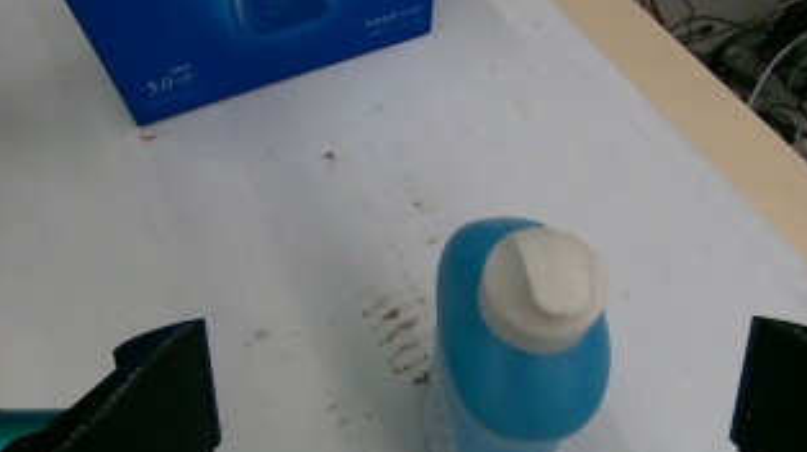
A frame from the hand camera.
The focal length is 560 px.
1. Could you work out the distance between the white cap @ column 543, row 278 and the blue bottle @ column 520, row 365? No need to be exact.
3 cm
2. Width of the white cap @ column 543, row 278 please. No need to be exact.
3 cm
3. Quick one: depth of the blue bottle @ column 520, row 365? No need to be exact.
15 cm
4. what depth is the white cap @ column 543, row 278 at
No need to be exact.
14 cm
